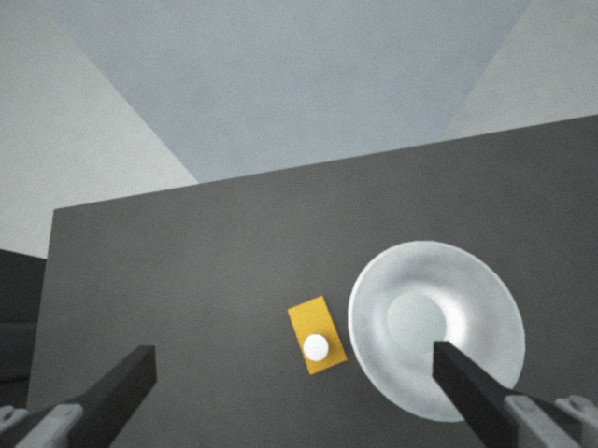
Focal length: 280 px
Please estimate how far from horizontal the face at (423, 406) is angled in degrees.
70
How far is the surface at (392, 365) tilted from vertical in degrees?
48
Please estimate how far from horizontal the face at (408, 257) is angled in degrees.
60
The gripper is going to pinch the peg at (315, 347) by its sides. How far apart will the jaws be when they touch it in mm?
20
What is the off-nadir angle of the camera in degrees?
19
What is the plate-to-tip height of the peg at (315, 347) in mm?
53
